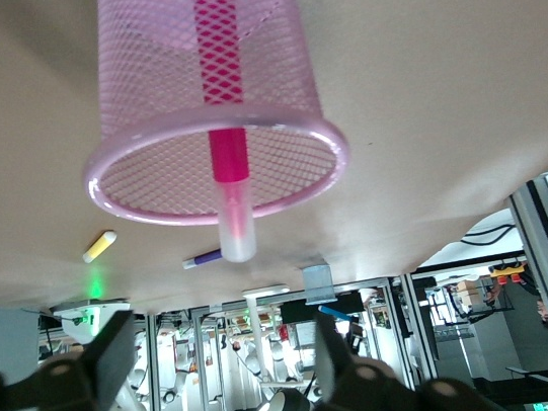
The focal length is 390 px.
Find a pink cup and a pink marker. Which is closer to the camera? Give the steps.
Pink cup: pixel (155, 68), depth ≈ 10.8 cm
Pink marker: pixel (225, 160), depth ≈ 15.6 cm
Compare the depths: 10.8 < 15.6
Closer to the camera: pink cup
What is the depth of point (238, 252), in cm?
17.2
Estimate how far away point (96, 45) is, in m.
0.196
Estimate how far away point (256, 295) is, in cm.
145.7
